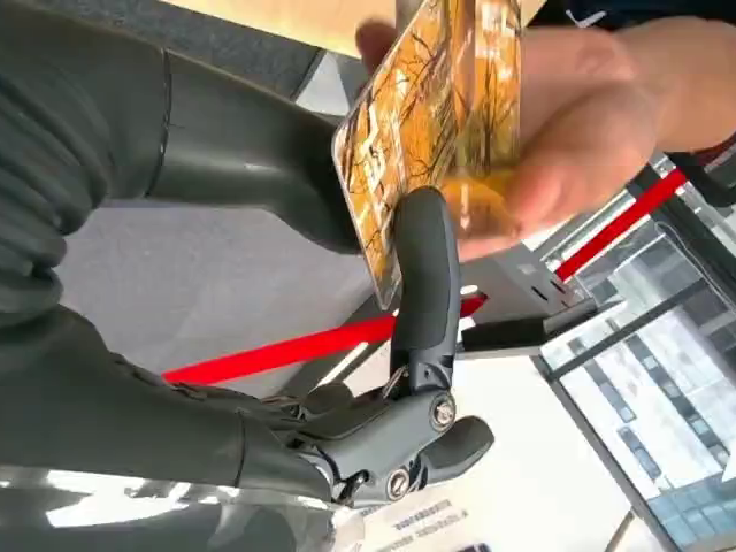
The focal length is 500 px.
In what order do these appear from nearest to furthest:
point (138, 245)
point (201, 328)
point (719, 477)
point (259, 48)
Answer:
1. point (259, 48)
2. point (138, 245)
3. point (201, 328)
4. point (719, 477)

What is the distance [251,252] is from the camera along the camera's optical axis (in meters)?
2.231

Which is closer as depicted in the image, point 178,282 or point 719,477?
point 178,282

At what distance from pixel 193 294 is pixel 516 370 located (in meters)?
2.549

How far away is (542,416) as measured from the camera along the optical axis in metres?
3.619

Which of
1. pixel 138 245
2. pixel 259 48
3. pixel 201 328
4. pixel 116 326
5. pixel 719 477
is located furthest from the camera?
pixel 719 477

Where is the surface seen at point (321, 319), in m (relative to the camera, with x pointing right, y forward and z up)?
(-0.319, 3.447, -0.298)

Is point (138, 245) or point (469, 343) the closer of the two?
point (469, 343)

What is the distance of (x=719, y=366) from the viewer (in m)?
3.246

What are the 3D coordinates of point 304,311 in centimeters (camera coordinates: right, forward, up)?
(-39.8, 313.7, -22.1)

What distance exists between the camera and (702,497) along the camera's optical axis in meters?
3.350

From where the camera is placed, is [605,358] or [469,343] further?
[605,358]

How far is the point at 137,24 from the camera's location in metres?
1.119

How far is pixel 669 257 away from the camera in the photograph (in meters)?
3.395

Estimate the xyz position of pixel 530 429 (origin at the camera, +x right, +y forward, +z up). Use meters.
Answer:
(1.158, 3.490, -1.093)

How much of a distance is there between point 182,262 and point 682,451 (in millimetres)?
3528

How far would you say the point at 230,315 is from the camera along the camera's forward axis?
265.2cm

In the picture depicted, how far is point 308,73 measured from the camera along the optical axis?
148.8 cm

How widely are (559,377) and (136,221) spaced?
3.444 metres

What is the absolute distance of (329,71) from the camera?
1.478 meters

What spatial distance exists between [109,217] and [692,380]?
365.5 centimetres

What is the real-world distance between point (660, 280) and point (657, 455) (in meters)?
1.284

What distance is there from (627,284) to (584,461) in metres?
1.334
